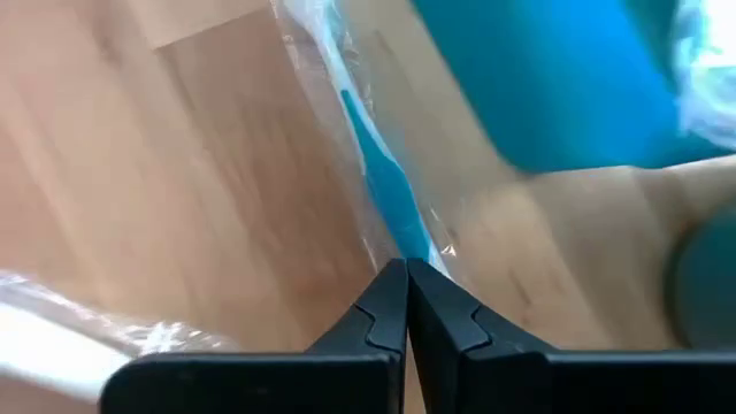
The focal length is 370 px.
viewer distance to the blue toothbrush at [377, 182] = 12 cm
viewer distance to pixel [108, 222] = 10 cm
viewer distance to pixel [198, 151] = 11 cm
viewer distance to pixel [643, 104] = 7 cm
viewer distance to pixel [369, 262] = 12 cm
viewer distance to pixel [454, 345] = 6 cm
